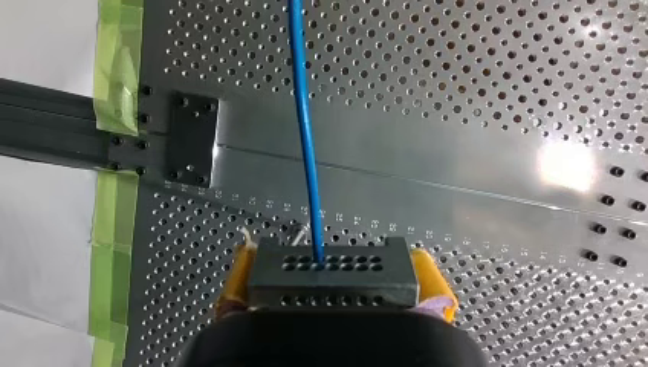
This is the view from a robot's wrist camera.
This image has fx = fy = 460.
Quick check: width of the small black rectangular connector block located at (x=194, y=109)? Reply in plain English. 54 millimeters or so.
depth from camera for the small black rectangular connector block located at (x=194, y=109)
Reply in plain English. Roughly 499 millimeters from the viewpoint.
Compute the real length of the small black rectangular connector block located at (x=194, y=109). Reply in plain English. That's around 96 millimeters.
